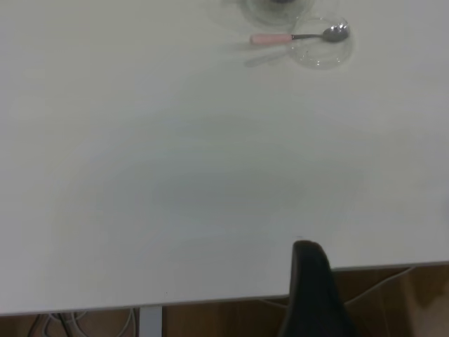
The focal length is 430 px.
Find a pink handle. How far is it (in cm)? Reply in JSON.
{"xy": [257, 38], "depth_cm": 57.9}
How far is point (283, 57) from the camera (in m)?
0.572
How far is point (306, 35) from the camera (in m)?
0.578
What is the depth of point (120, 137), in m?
0.521
